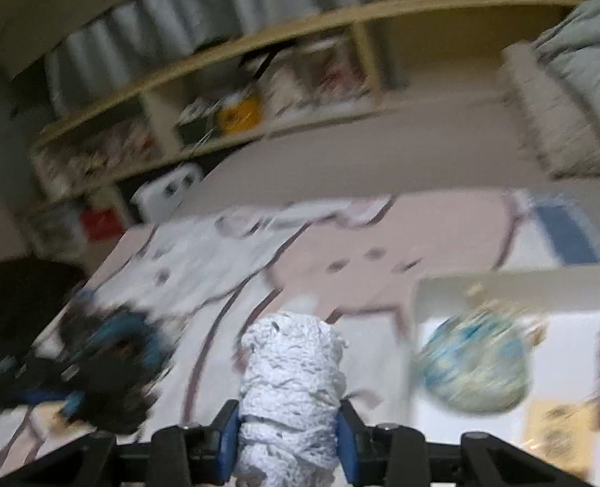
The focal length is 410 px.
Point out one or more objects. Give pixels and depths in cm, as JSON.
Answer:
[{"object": "tray", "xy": [556, 295], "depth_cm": 32.3}]

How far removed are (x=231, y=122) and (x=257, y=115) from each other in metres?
0.08

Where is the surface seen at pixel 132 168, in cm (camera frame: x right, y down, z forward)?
(-61.0, -29.2, 139.6)

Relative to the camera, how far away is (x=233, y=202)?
80.8cm

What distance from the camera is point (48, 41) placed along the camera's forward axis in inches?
56.88

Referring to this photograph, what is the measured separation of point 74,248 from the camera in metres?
1.68

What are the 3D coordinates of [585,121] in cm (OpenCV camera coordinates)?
(50.1, -24.0, 57.1)

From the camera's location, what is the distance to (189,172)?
1.24 metres

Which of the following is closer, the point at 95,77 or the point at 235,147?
the point at 235,147

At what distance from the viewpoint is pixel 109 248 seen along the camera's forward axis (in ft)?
4.94

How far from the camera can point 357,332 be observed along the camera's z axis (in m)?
0.39

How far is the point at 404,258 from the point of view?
47.7 cm

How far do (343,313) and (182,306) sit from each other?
0.22 meters

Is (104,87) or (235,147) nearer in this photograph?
(235,147)

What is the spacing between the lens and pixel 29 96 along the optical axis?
7.212ft

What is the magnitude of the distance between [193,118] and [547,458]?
1345 millimetres

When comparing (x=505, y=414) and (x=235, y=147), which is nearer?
(x=505, y=414)

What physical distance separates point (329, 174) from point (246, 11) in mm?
855
